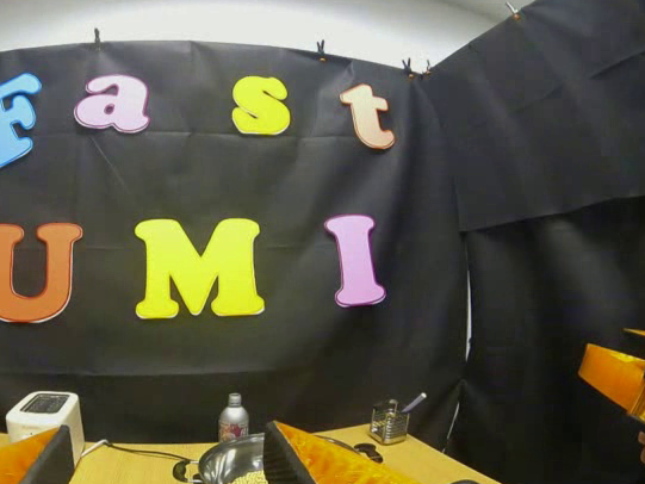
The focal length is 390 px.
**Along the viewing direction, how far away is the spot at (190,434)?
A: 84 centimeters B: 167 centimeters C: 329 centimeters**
A: 84 centimeters

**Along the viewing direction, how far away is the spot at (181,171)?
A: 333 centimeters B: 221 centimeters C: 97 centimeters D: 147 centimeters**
C: 97 centimeters

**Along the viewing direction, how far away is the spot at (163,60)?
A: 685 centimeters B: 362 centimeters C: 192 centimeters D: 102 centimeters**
D: 102 centimeters

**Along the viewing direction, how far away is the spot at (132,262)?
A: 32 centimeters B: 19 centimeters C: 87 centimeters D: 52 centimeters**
C: 87 centimeters

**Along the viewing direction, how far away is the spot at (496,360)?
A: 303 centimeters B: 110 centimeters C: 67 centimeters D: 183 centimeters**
B: 110 centimeters

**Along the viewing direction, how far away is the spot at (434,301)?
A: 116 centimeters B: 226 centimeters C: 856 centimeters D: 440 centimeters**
A: 116 centimeters

